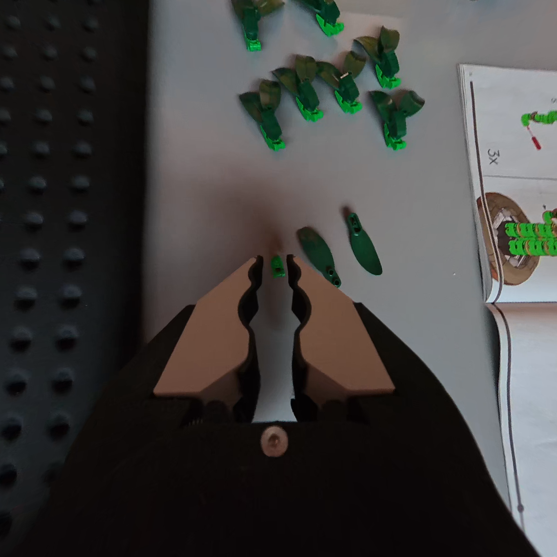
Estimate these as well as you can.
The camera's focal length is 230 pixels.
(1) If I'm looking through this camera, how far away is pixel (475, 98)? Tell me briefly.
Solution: About 19.1 cm from the camera.
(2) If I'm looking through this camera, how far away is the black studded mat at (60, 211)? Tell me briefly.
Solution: About 13.5 cm from the camera.
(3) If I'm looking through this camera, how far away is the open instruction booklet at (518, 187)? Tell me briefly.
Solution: About 18.4 cm from the camera.
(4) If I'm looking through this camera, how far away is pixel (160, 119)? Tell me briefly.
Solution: About 16.8 cm from the camera.
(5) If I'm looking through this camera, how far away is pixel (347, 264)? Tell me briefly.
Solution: About 16.7 cm from the camera.
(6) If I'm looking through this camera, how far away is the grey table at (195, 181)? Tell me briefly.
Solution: About 16.5 cm from the camera.
